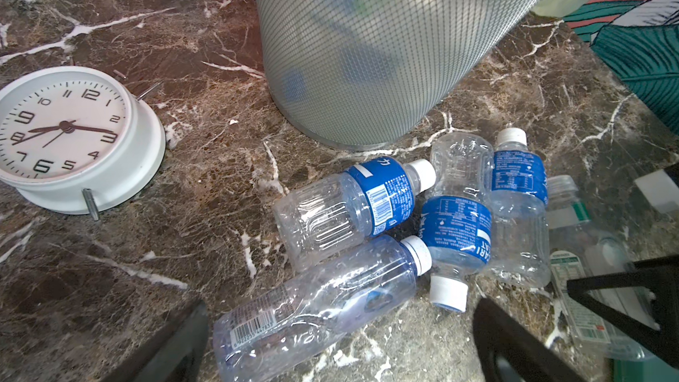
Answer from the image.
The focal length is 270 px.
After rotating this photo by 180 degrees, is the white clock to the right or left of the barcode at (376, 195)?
Right.

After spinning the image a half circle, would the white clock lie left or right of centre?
Right.

